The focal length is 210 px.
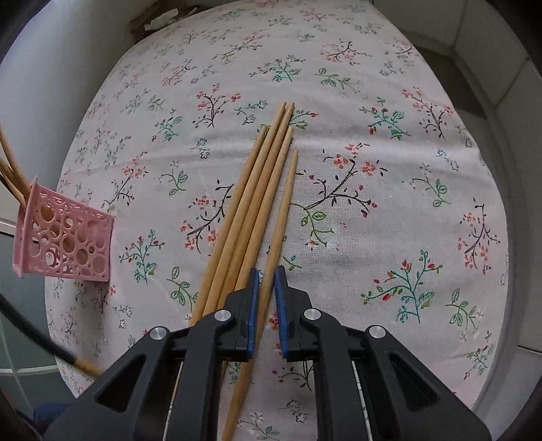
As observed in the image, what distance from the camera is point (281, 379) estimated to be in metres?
0.110

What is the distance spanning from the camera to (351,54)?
15.0 cm

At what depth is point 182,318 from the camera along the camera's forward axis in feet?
0.437

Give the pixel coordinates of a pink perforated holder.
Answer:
[67, 238]

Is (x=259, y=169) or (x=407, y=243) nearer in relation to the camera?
(x=407, y=243)

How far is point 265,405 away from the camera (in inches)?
4.18

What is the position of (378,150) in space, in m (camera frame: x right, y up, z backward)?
(0.079, 0.053, -0.128)

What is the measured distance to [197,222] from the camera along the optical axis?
0.481 feet

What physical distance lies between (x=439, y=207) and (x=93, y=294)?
32.4 centimetres

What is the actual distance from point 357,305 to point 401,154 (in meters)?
0.108

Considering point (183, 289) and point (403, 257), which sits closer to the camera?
point (403, 257)

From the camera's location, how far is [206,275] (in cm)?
13.2

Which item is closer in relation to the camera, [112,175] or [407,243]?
[407,243]

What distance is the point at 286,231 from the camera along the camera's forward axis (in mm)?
131

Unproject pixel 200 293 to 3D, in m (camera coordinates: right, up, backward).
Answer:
(-0.044, -0.046, -0.129)

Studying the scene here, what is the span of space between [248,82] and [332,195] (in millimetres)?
138

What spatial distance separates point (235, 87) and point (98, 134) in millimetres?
231

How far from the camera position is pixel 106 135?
209mm
